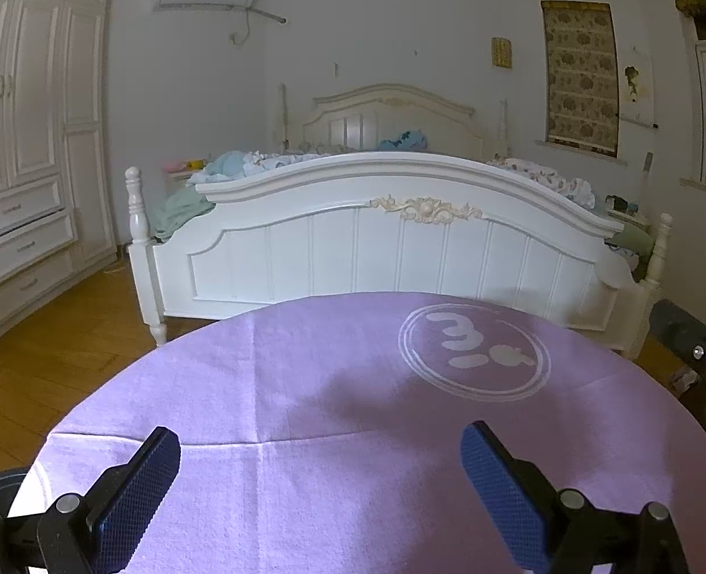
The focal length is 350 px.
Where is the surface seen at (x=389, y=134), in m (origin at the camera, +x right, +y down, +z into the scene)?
(0.332, -1.303, 2.809)

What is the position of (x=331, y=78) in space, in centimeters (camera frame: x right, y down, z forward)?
(-14.2, -182.5, 269.6)

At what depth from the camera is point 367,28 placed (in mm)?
2493

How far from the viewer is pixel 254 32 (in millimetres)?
2487

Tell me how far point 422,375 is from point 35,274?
227.9 cm

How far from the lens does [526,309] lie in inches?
43.50

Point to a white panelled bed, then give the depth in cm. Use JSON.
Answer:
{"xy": [385, 246], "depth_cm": 105.7}

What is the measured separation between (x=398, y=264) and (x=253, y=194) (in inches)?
19.13

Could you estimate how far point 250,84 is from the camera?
2.69m

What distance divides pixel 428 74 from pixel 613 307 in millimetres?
2477

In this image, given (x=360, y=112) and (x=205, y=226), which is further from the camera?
(x=360, y=112)

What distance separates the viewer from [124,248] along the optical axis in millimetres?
2380

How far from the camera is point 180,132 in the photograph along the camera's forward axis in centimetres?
243.7

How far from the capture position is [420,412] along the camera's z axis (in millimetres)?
249

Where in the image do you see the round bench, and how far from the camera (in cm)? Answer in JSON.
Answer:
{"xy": [385, 521], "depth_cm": 16.2}

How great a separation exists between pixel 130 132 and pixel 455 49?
9.027 feet

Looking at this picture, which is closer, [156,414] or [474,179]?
[156,414]

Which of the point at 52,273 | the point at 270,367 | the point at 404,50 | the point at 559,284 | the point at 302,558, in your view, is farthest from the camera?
the point at 404,50

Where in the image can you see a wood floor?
[13, 360]

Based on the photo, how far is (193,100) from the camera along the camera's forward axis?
2413 mm
